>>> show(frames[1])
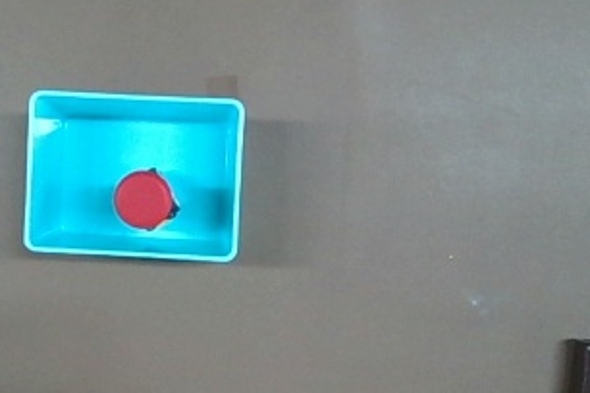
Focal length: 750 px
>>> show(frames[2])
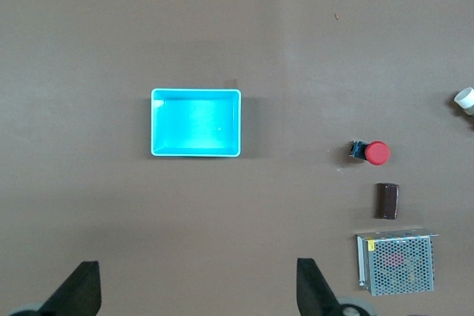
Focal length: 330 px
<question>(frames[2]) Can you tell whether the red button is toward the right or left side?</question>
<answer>right</answer>
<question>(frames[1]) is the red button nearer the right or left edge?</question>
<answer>left</answer>
